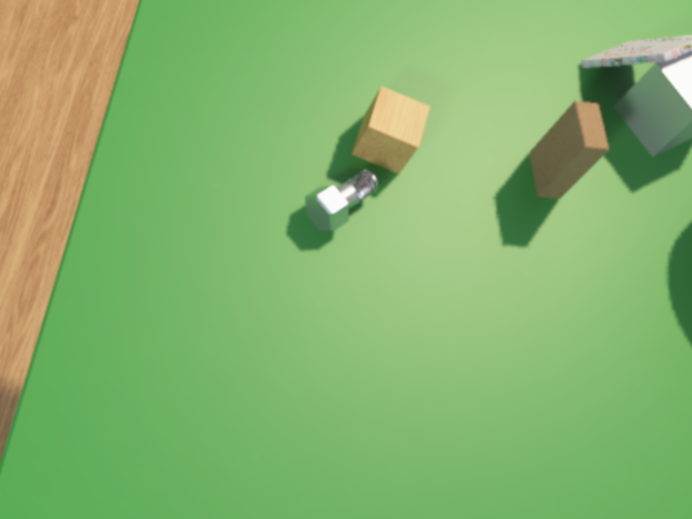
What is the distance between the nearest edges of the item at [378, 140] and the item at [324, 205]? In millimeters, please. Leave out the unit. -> 19
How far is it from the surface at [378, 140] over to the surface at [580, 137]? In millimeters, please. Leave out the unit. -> 130
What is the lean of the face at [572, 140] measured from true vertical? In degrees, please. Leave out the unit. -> 0
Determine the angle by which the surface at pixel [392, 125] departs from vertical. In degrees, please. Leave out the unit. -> 89
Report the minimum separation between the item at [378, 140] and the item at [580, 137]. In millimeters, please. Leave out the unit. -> 89
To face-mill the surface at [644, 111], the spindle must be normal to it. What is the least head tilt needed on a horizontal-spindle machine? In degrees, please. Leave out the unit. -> 0
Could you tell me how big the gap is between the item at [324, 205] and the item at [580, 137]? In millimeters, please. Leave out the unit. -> 124
